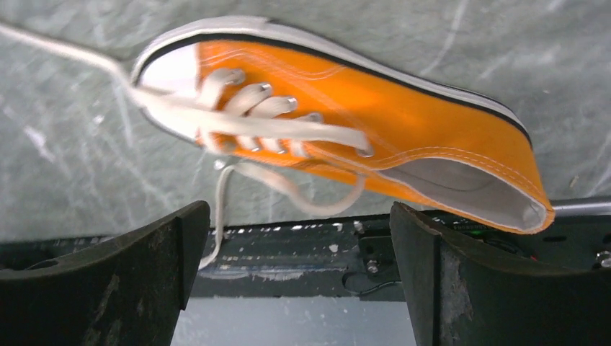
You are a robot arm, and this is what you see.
Prompt: Is the pointing axis of your fingers within 2 inches of the sneaker at <418, 122>?
Response: No.

Prompt: How far ahead along the tool axis is the sneaker at <418, 122> from the TCP in inches?
Response: 1.9

